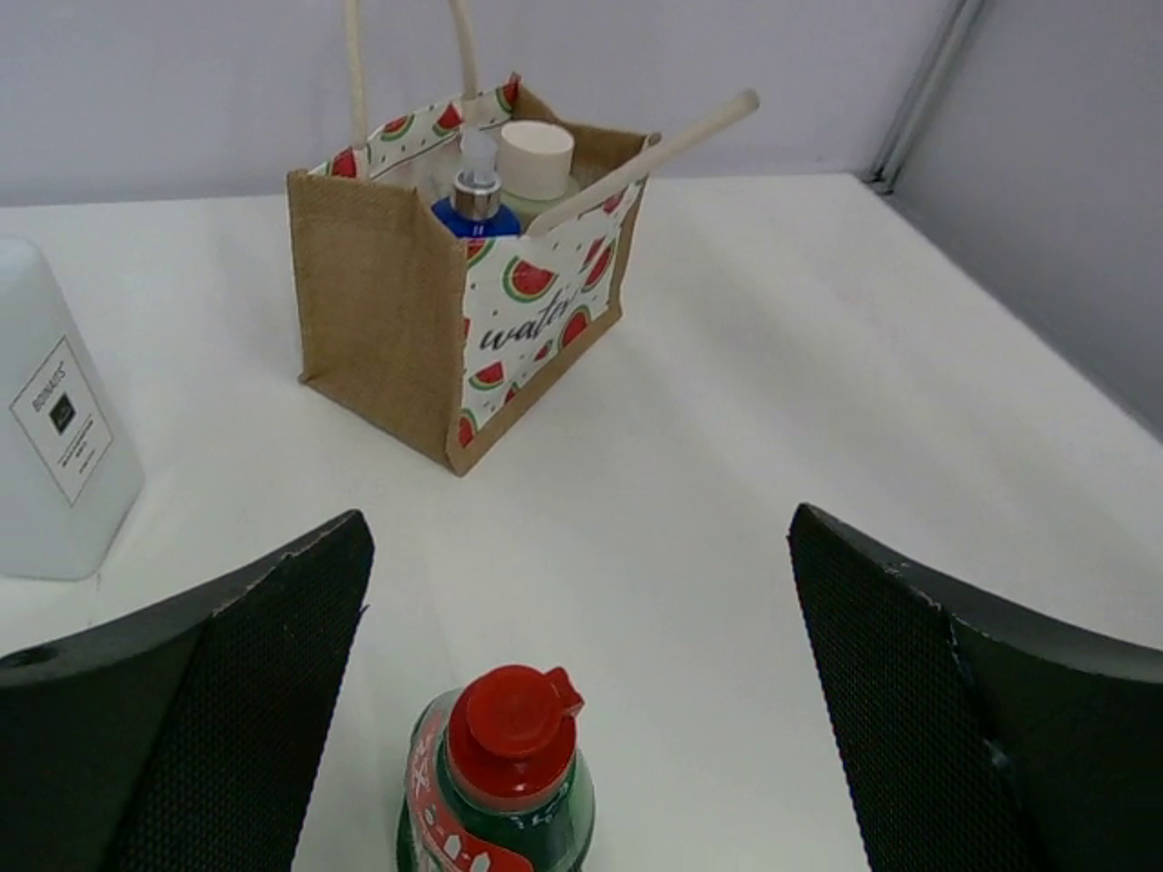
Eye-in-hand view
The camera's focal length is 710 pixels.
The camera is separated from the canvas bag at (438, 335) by 40.3 cm.
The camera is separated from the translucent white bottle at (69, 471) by 33.2 cm.
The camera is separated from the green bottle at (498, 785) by 15.9 cm.
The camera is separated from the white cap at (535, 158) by 43.9 cm.
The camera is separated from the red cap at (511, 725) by 15.6 cm.
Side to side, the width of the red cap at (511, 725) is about 2.9 cm.
